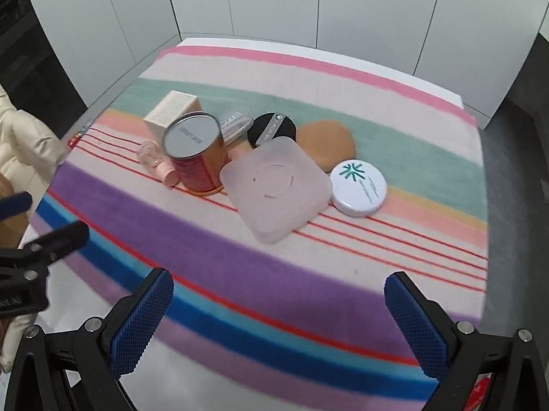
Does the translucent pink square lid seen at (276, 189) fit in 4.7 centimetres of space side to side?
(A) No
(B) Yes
(A) No
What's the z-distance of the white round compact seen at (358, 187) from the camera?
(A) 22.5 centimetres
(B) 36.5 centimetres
(A) 22.5 centimetres
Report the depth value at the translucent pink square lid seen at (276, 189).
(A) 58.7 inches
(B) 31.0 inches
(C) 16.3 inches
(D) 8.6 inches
(D) 8.6 inches
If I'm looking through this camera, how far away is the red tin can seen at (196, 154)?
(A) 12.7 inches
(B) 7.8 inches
(B) 7.8 inches
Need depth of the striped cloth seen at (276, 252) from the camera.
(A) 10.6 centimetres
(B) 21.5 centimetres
(B) 21.5 centimetres
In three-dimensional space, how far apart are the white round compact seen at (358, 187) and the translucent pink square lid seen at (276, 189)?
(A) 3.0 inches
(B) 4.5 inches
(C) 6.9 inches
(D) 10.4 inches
(A) 3.0 inches
